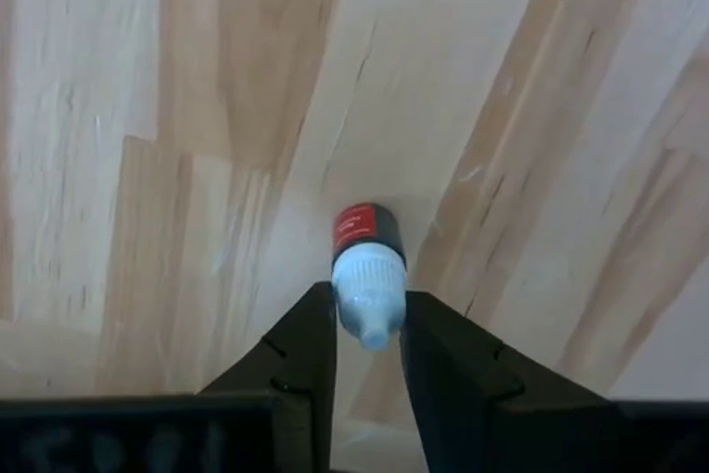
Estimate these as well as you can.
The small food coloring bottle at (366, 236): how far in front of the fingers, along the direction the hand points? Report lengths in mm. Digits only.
7
